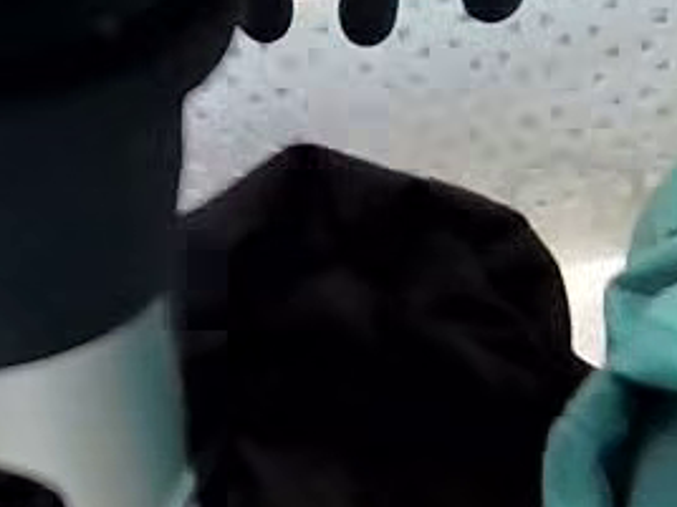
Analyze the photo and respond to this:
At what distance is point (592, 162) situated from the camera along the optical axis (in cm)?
26.5

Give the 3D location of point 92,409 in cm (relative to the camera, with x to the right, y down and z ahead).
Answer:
(-2.3, 1.4, 7.4)

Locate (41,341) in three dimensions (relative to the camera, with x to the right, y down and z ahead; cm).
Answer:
(-2.6, 0.7, 6.9)

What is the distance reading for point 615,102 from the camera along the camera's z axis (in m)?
0.25

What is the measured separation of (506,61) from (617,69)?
1.45 inches

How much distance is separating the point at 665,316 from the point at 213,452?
0.09m

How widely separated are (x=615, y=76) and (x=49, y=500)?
8.70 inches

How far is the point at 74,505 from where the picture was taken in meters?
0.08

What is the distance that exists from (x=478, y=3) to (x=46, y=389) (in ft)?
0.38

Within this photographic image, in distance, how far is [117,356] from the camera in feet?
0.24

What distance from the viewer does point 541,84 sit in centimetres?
25.0

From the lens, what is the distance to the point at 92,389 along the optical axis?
0.07 m

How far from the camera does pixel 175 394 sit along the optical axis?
0.08 m

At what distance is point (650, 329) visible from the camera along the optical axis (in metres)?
0.15

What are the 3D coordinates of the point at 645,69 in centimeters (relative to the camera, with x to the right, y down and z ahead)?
(10.1, -6.1, 24.2)

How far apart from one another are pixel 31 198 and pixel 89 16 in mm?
15

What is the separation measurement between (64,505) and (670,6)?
22.3 centimetres

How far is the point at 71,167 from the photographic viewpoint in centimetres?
5.9
